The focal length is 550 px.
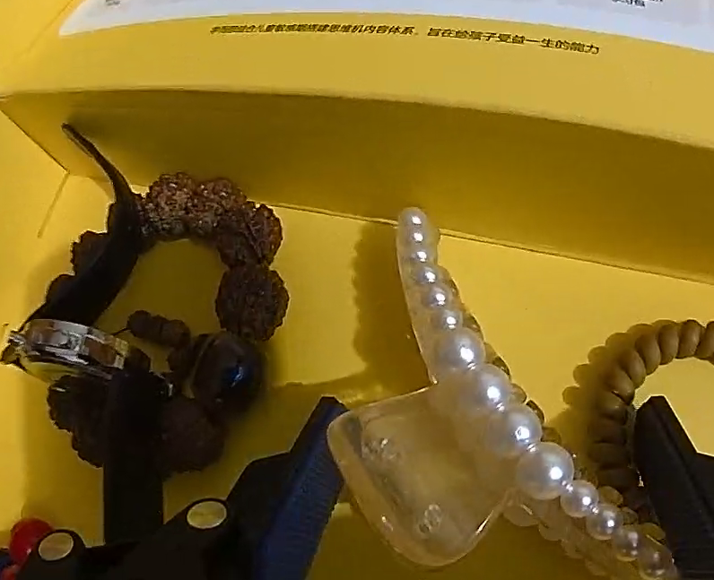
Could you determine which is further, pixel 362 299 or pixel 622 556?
pixel 362 299

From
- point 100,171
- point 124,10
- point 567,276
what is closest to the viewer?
point 567,276

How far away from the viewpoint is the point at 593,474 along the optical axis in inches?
4.44

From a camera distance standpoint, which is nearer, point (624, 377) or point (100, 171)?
point (624, 377)

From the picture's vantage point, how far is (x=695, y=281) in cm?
11.9

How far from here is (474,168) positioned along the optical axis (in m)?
0.115

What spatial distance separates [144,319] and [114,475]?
0.065 metres

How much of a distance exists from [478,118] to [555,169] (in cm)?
1.9

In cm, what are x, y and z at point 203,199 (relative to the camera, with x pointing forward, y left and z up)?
(15.8, 4.6, 2.6)

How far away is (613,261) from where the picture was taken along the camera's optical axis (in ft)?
0.414

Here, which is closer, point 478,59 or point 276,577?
point 276,577

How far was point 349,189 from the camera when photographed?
143 mm

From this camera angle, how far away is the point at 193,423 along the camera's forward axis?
135 millimetres

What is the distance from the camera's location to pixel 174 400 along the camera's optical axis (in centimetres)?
13.7

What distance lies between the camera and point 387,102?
0.106m

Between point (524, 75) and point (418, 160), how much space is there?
0.031m

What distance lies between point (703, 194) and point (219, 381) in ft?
0.391

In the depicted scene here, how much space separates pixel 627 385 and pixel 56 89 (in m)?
0.184

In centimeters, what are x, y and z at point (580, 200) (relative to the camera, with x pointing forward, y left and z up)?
(11.0, -4.7, 1.9)

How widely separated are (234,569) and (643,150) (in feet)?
0.323

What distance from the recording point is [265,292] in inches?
5.61

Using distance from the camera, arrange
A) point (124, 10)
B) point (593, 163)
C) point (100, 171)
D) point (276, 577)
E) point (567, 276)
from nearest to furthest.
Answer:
point (276, 577)
point (593, 163)
point (567, 276)
point (124, 10)
point (100, 171)

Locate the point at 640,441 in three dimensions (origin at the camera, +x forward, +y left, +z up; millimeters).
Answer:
(96, -54, -31)
